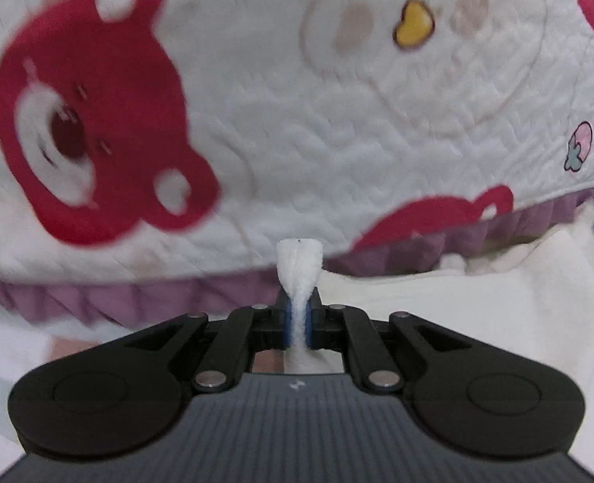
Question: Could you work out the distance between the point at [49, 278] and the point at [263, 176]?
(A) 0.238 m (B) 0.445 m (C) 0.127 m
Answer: (A) 0.238 m

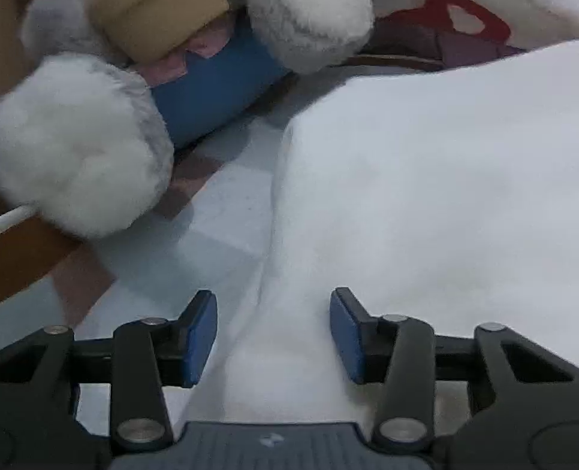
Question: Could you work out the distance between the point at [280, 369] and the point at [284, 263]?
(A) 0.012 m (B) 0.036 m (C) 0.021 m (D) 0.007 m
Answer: (B) 0.036 m

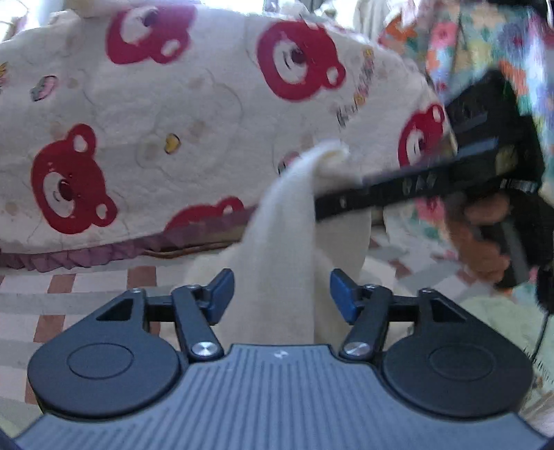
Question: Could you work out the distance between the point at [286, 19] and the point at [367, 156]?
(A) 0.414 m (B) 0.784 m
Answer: (A) 0.414 m

